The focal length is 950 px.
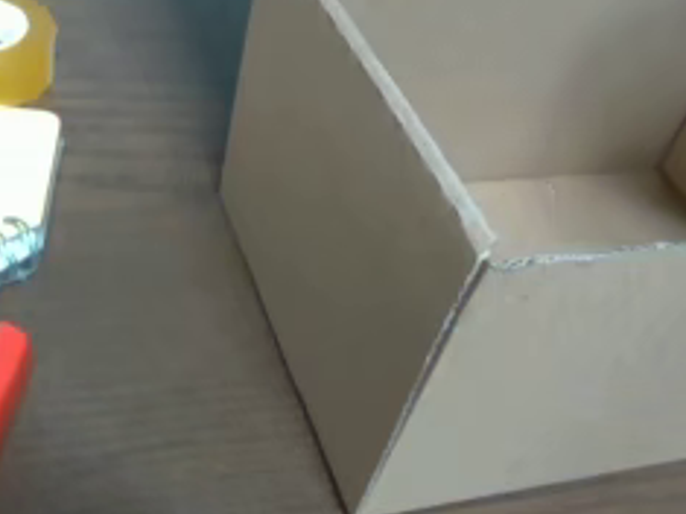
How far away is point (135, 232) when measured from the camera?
1.019 ft

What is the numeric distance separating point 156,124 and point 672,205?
0.205 metres

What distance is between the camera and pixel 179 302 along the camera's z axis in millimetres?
293

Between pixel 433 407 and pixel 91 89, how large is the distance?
208mm

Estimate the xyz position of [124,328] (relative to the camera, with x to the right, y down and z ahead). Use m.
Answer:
(-0.066, 0.021, 0.279)

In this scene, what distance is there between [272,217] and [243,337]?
0.038 metres

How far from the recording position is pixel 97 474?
24.1 cm

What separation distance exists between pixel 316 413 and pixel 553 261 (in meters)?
0.100

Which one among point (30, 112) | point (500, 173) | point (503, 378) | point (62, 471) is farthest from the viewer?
point (500, 173)

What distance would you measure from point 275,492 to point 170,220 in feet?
0.355

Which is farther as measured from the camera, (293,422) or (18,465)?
(293,422)

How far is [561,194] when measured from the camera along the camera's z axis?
382 mm

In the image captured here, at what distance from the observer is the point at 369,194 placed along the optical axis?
8.87 inches

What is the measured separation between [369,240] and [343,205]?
0.049 ft

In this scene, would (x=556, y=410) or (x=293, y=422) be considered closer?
(x=556, y=410)

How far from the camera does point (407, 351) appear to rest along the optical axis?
0.213 meters

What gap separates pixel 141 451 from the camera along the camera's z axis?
0.250m

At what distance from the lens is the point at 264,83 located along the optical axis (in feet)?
0.929

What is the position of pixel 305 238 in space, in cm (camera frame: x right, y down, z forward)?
(-1.1, -0.5, 26.4)

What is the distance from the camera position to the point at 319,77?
24.4cm

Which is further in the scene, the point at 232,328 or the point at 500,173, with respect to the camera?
the point at 500,173

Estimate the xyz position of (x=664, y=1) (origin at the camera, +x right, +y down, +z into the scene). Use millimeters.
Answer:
(107, -85, 344)

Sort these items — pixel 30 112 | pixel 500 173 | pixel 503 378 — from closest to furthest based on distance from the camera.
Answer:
pixel 503 378 < pixel 30 112 < pixel 500 173
